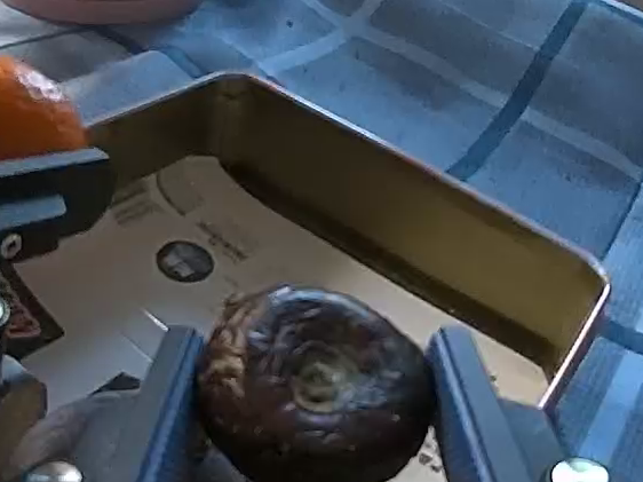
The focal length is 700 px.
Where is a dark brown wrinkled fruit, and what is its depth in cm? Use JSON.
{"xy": [316, 394], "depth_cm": 10.3}
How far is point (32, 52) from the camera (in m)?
0.320
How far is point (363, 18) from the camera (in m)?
0.391
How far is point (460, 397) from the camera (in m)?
0.095
